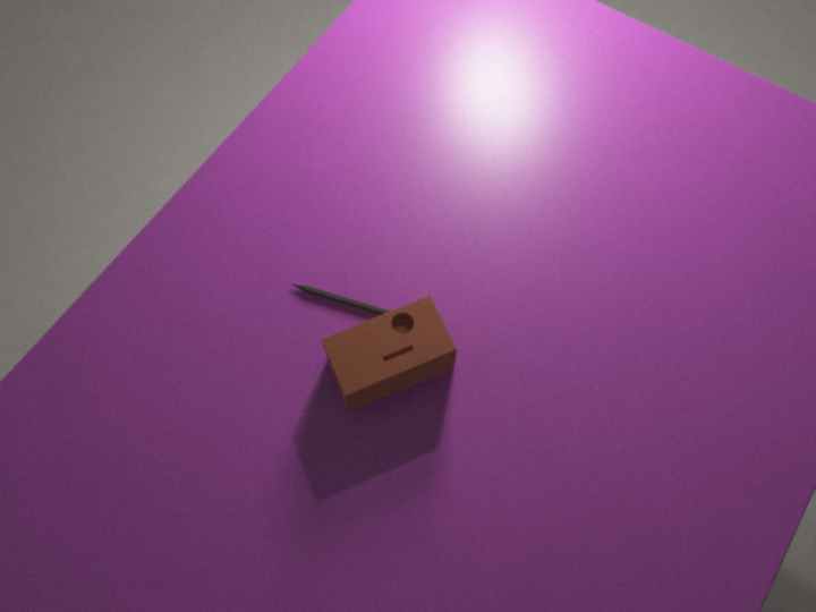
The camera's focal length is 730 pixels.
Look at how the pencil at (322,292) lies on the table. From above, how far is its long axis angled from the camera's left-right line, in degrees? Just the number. 18
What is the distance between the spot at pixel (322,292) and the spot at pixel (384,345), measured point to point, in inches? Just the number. 4.6
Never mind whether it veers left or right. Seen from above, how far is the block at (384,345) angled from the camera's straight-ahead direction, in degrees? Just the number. 68
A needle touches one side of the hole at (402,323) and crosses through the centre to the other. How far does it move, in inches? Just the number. 0.9
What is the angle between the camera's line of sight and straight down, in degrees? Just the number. 23
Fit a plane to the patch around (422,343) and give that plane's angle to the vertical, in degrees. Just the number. 90
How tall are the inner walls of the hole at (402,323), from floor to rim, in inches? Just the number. 0.3
